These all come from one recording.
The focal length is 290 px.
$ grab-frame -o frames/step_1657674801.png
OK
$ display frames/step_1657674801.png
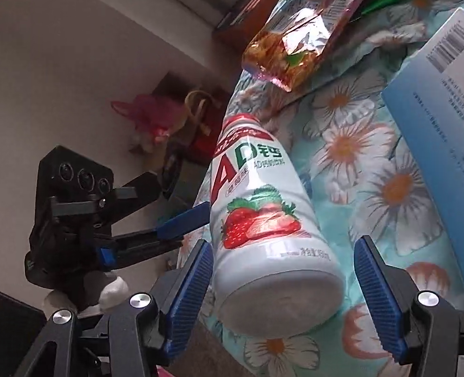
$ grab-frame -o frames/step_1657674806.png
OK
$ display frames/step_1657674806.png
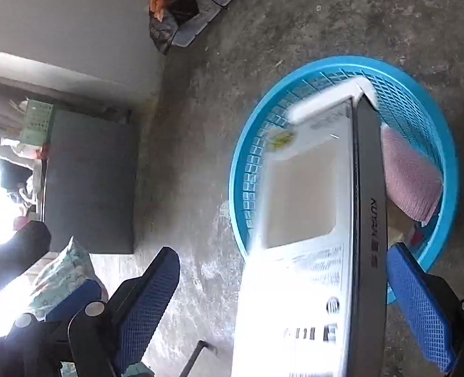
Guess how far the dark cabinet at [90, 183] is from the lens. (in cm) 108.4
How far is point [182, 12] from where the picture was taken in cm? 78.2
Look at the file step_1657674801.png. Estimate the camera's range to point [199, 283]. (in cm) 10.6
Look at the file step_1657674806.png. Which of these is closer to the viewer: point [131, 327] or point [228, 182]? point [131, 327]
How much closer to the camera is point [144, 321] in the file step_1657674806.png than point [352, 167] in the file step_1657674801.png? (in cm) 8.2
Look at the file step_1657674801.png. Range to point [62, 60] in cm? 126.0
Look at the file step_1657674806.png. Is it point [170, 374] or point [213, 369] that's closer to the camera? point [213, 369]
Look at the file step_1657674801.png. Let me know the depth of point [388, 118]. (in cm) 16.0
